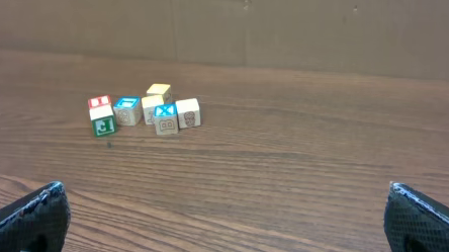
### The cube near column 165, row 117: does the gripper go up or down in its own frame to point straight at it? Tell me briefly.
It's down.

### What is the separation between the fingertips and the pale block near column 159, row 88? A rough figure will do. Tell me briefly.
My estimate: 43 cm.

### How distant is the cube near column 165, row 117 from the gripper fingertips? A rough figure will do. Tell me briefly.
Estimated at 35 cm.

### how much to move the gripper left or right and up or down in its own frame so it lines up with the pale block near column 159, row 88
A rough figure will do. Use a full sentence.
It's 10 cm left and 15 cm down in the gripper's frame.

